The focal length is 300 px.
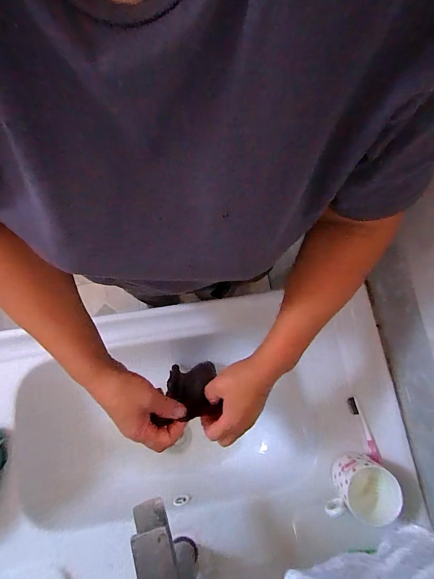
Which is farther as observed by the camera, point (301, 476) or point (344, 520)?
point (301, 476)

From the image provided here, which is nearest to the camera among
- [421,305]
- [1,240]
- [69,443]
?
[1,240]

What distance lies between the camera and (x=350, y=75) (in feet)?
0.538

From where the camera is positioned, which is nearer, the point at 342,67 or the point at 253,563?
the point at 342,67

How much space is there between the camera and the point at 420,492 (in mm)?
493

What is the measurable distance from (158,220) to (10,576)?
597mm

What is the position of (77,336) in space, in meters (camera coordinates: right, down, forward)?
(-0.164, 0.055, 0.352)

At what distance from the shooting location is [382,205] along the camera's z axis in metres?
0.284

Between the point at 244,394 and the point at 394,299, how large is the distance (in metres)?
0.300

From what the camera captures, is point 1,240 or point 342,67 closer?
point 342,67

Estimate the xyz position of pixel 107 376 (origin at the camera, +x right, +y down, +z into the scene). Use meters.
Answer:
(-0.126, 0.101, 0.345)

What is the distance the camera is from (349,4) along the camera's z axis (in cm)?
14.0

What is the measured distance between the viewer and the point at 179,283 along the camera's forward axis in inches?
12.97

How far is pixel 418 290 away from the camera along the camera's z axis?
0.434m

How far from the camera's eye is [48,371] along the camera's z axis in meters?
0.599

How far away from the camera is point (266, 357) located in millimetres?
380

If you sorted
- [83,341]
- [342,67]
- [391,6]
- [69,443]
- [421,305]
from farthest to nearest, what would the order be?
[69,443] → [421,305] → [83,341] → [342,67] → [391,6]

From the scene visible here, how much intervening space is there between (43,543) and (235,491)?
333 mm

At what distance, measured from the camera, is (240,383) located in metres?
0.389

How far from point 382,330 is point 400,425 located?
0.552 ft

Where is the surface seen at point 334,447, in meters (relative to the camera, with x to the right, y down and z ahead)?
(0.207, 0.277, 0.525)

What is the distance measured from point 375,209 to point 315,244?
0.212ft

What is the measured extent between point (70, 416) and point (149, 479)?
0.650 ft
